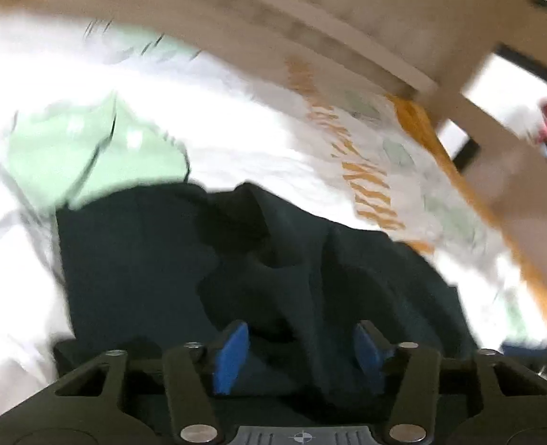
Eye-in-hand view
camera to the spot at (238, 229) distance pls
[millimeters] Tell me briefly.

The depth of the spot at (238, 229) is 295 millimeters.

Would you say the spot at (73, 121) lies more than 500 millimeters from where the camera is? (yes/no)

No.

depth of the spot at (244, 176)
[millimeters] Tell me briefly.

The camera is separated from the spot at (244, 176) by 421 millimeters.

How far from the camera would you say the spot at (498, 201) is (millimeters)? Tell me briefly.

The range from the camera to the spot at (498, 201) is 873 millimeters.

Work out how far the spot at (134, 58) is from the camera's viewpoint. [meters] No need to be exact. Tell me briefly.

From the viewpoint of this photo, the spot at (134, 58) is 0.53 meters away.

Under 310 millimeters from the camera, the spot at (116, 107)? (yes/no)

No.

